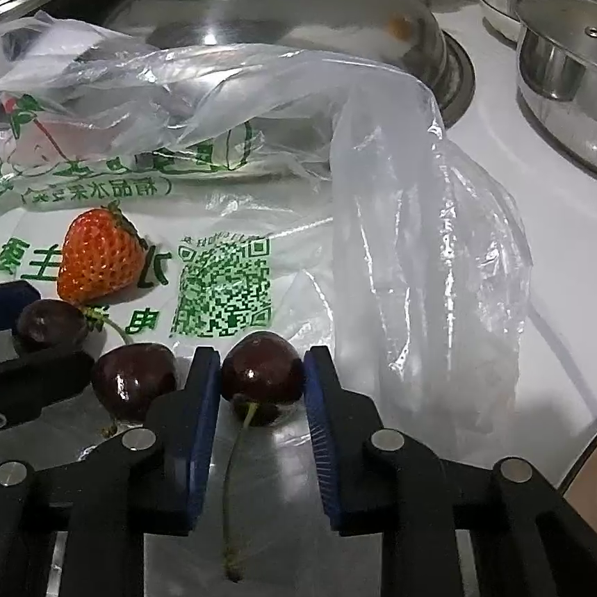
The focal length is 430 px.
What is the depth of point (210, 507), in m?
0.110
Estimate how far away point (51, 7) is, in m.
0.272
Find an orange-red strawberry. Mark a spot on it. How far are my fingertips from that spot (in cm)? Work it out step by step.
Where the fingertips would meet: pixel (264, 365), depth ≈ 12.9 cm
Orange-red strawberry: pixel (101, 251), depth ≈ 14.9 cm
Forward = object depth - fingertip depth = 14.9 - 12.9 = 2.0 cm
Right of the fingertips ≈ -5.9 cm
Down from the fingertips ≈ -3.5 cm
Distance = sqrt(forward^2 + right^2 + down^2) = sqrt(2.0^2 + (-5.9)^2 + (-3.5)^2) = 7.1 cm
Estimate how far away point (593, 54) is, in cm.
15.0
